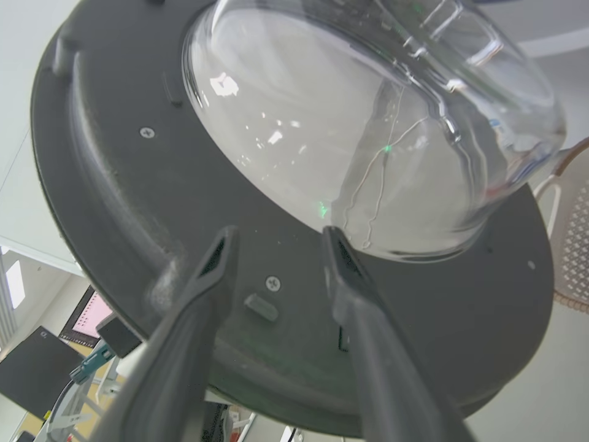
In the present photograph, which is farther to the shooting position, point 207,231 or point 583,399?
point 583,399

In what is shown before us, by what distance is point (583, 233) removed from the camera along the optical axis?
45.2 centimetres

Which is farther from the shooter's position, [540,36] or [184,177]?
[540,36]

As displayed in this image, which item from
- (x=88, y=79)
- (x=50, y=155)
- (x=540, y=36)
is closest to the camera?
(x=50, y=155)

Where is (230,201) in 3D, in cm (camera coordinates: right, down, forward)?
(-3.5, -1.1, 16.3)

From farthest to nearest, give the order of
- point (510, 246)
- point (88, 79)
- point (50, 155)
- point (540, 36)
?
point (540, 36), point (510, 246), point (88, 79), point (50, 155)

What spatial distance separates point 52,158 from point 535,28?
517 millimetres

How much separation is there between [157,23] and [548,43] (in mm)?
456

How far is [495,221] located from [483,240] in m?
0.028

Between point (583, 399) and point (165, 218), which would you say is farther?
point (583, 399)

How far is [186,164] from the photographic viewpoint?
0.527ft

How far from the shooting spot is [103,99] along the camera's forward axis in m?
0.153

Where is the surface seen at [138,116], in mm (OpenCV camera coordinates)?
(-86, -58, 160)

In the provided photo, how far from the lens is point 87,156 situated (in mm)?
138

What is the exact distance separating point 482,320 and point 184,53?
10.31 inches

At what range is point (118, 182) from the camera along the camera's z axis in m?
0.136

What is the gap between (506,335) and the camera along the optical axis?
0.203 m

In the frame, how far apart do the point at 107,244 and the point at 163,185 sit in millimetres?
38

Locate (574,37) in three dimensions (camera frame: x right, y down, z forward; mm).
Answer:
(332, -217, 356)

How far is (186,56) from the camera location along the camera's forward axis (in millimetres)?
196

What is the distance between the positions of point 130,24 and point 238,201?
141 mm

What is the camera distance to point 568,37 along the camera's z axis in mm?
360

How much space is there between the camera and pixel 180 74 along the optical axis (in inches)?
7.40
